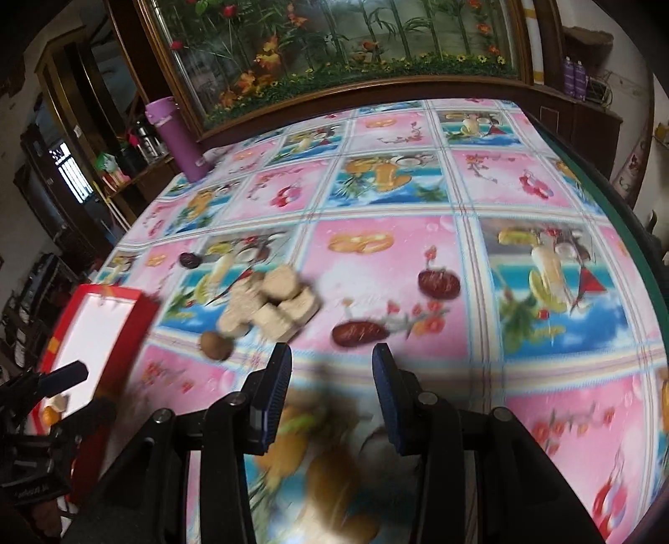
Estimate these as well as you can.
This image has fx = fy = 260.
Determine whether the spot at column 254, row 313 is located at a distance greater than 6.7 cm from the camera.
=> Yes
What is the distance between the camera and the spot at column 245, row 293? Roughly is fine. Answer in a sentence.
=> The spot at column 245, row 293 has a depth from the camera of 16 cm.
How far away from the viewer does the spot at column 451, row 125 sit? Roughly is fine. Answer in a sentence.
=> From the viewpoint of this photo, the spot at column 451, row 125 is 32 cm away.
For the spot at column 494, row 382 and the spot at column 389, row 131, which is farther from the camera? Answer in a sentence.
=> Comparing how far the spot at column 494, row 382 and the spot at column 389, row 131 are from the camera, the farther is the spot at column 389, row 131.
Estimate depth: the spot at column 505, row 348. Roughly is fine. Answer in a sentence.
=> Along the camera's viewing axis, the spot at column 505, row 348 is 12 cm out.
